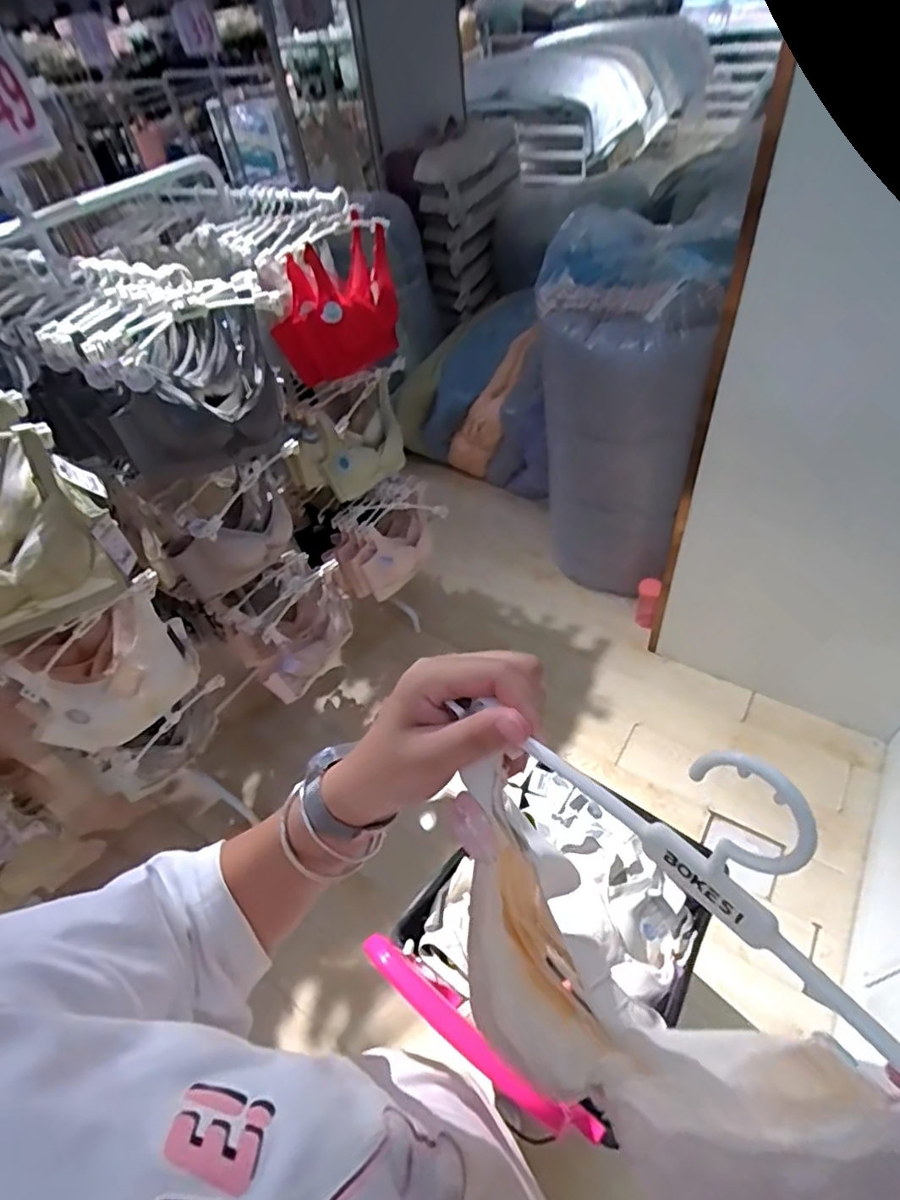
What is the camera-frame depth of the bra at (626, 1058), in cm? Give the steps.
Edges: (462, 837), (899, 1197)
Actual span parallel to the image plane ≈ 25.5 cm
Span in the image = √((899 − 462)² + (1197 − 837)²) = 566 px
Focal length ≈ 590 px
Depth = focal length × actual span ÷ span in the image = 590 × 25.5 ÷ 566 = 26.6 cm
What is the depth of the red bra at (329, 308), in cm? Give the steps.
Edges: (351, 211), (351, 376)
Actual span parallel to the image plane ≈ 33.6 cm
Span in the image = 376 − 211 = 165 px
Depth = focal length × actual span ÷ span in the image = 590 × 33.6 ÷ 165 = 120.1 cm
